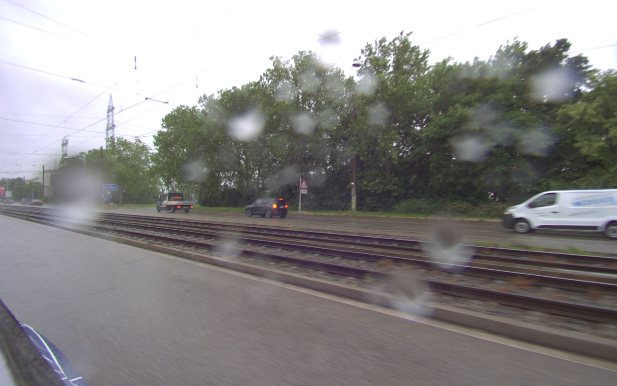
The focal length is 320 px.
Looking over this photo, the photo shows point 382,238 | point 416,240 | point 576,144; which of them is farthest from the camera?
point 576,144

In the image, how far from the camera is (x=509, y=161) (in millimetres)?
20605

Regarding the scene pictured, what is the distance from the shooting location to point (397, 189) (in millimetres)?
28315

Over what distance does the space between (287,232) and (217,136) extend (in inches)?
1177

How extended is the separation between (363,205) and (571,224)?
18.0m

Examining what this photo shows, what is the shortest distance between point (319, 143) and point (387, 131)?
7.16m

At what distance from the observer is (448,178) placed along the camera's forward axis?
74.6ft

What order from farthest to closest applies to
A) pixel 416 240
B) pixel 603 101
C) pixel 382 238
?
1. pixel 603 101
2. pixel 382 238
3. pixel 416 240

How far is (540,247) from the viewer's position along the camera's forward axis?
7.63 meters

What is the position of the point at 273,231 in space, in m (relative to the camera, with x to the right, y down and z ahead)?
(-1.07, 1.39, 11.47)

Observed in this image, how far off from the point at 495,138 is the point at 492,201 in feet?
14.7

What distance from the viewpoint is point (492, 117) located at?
68.3ft

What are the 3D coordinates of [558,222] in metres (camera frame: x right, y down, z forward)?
(11.00, 1.28, 13.83)

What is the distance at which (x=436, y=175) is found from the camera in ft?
90.4

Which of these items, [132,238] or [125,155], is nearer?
[132,238]

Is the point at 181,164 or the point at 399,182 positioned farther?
the point at 181,164

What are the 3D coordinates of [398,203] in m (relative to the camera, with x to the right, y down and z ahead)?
(8.08, 0.98, 27.34)

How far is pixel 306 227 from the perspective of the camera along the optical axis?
13.4 metres

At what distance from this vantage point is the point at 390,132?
2646 cm

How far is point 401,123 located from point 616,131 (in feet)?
45.4

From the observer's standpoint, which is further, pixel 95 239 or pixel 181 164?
pixel 181 164

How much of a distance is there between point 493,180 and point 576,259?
1699cm

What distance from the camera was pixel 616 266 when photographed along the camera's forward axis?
5676 millimetres
